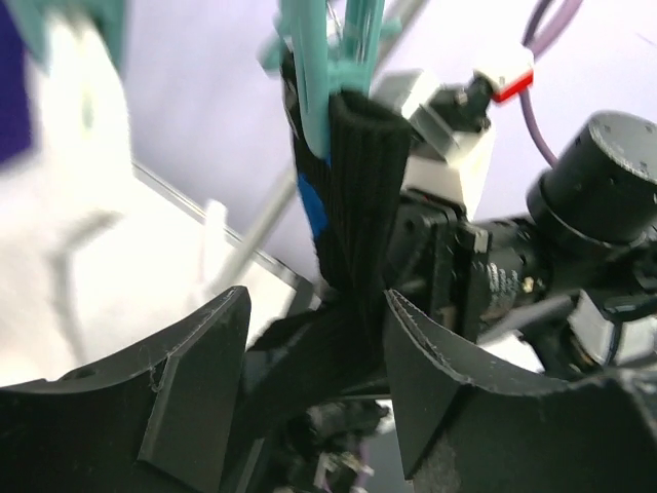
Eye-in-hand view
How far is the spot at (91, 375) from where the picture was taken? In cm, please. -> ~7.1 cm
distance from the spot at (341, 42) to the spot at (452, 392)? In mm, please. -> ~107 mm
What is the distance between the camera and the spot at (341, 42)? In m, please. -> ~0.124 m
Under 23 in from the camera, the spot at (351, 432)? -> yes
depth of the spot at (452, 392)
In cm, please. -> ~6.4 cm
